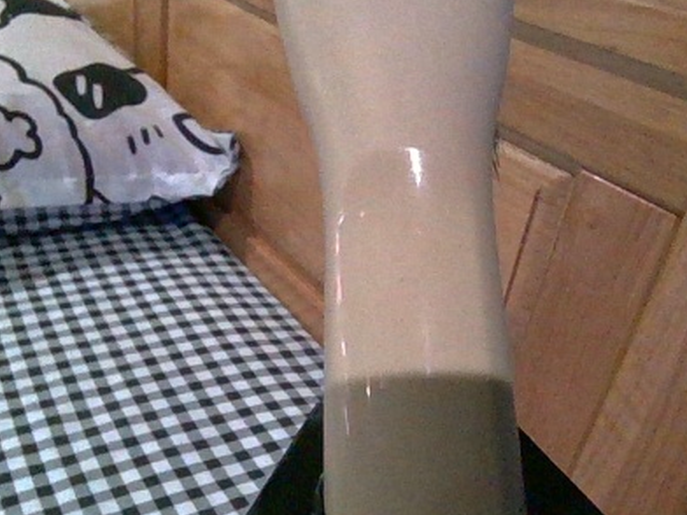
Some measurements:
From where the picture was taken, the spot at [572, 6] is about 37.3 cm away.
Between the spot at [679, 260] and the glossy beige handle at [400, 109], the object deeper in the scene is the spot at [679, 260].
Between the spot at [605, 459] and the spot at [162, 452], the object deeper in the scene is the spot at [162, 452].
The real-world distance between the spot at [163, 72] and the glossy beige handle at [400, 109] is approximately 75.9 cm.
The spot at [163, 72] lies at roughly 79.8 cm from the camera.
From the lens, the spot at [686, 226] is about 34.1 cm away.
